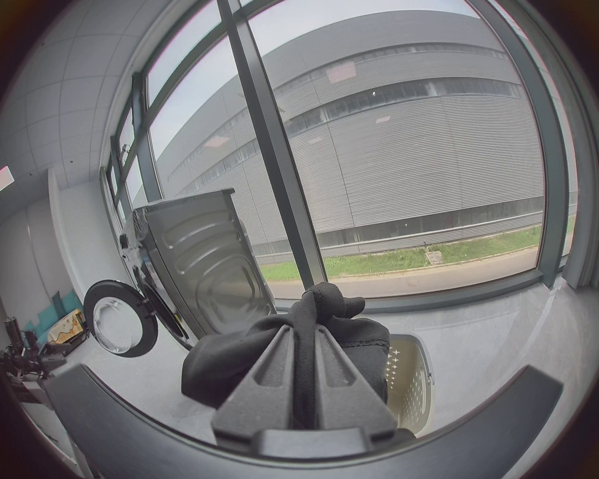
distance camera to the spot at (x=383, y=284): 80.0 cm
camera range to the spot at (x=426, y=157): 52.2 cm
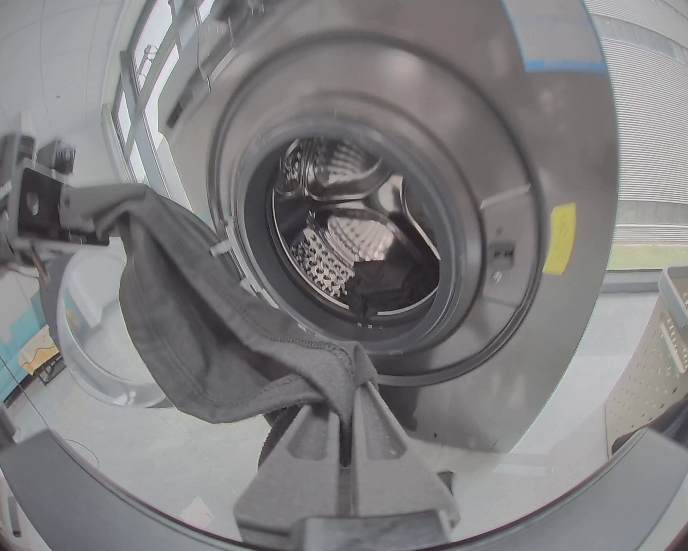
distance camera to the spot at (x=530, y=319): 16.6 cm
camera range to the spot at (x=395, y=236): 51.3 cm
